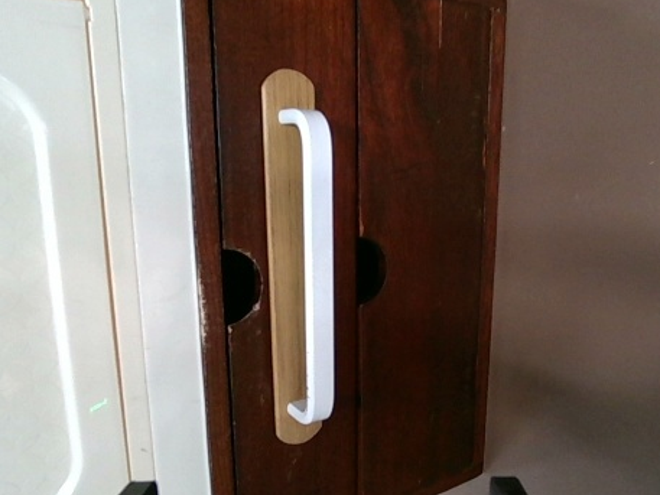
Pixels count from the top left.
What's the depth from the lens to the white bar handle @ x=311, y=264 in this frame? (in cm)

27.8 centimeters.

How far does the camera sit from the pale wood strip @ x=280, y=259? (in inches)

11.9 inches.

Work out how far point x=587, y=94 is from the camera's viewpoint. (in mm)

308 millimeters.

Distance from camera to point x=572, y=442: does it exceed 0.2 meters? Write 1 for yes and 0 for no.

1

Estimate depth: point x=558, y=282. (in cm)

33.5 centimeters.

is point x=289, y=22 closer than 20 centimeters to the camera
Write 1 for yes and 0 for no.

0

